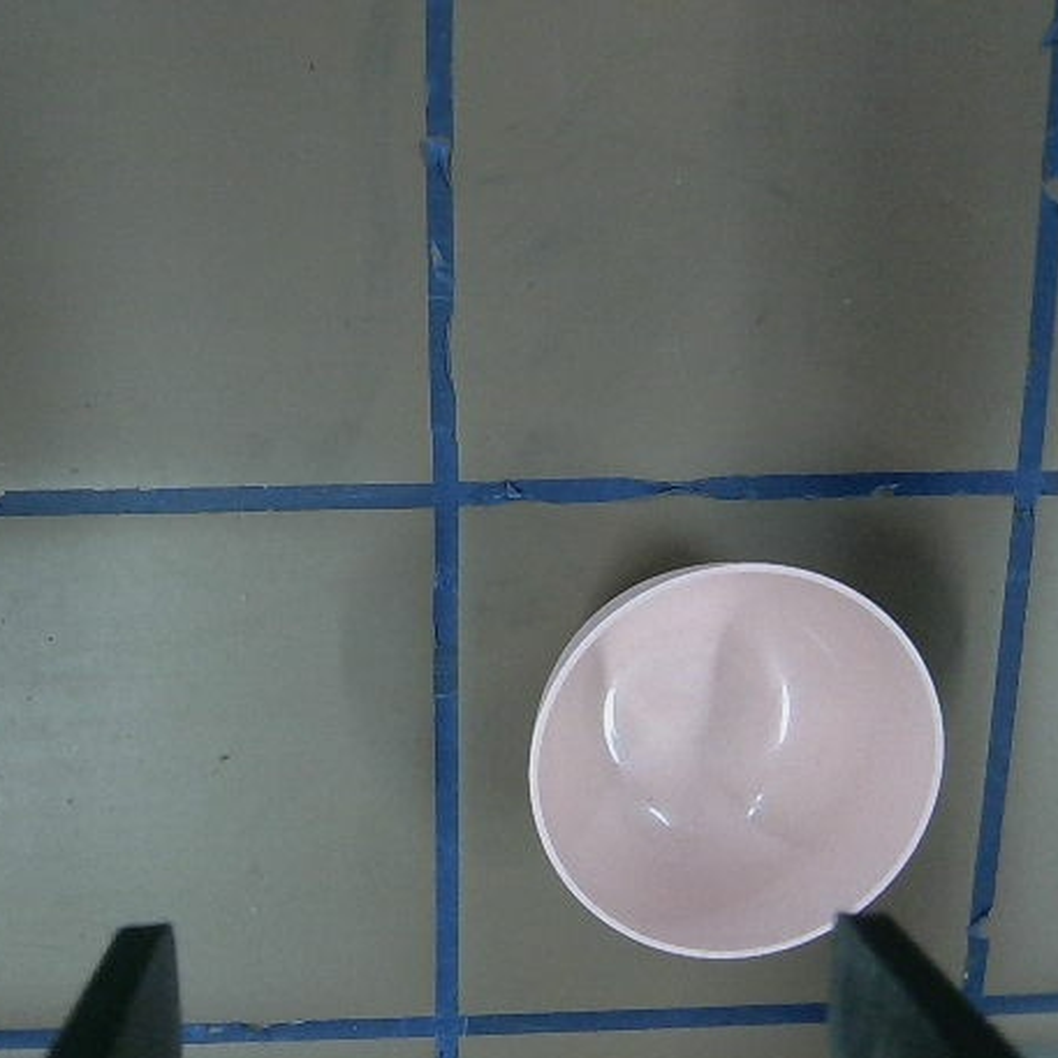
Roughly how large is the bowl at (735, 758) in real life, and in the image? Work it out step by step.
Physical span: about 14.7 cm
Edges: (531, 743), (941, 780)
Span in the image = sqrt((941 - 531)^2 + (780 - 743)^2) = 412 px
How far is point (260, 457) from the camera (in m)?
0.417
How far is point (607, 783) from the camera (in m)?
0.439
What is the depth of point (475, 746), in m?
0.447
